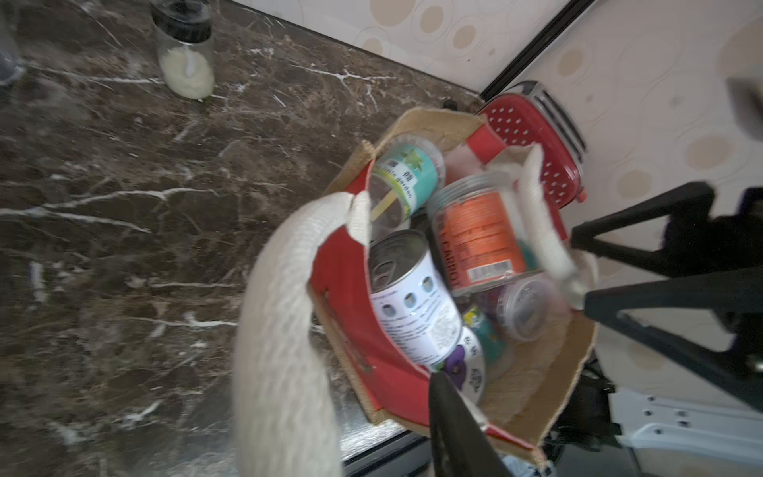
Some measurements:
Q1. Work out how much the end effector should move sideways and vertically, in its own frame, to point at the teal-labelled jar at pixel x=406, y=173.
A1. Shift 2.4 cm right and 3.2 cm up.

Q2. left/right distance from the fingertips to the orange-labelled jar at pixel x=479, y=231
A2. Should be 8.3 cm right.

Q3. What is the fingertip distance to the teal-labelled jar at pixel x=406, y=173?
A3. It measures 16.5 cm.

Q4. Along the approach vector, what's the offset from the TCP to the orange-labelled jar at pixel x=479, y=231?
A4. Roughly 13.6 cm.

